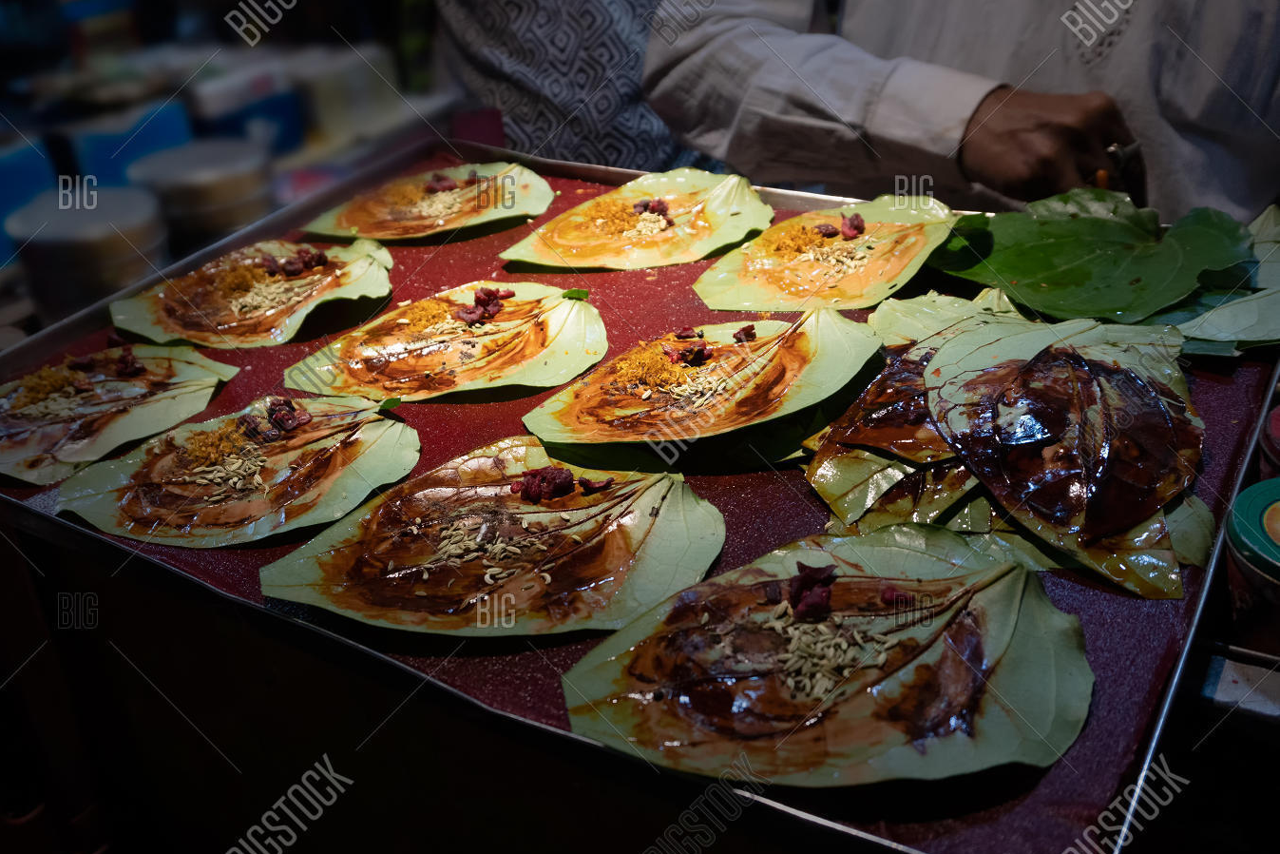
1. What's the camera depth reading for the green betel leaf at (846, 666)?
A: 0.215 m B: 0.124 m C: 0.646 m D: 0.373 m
D: 0.373 m
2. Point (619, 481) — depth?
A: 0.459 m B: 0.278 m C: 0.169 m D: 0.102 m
A: 0.459 m
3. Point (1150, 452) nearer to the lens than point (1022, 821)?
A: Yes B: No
B: No
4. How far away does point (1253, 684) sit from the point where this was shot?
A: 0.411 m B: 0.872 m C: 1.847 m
A: 0.411 m
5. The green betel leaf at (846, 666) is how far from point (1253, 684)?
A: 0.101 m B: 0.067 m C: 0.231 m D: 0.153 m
D: 0.153 m
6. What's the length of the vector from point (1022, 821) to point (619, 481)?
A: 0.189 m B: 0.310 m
A: 0.189 m
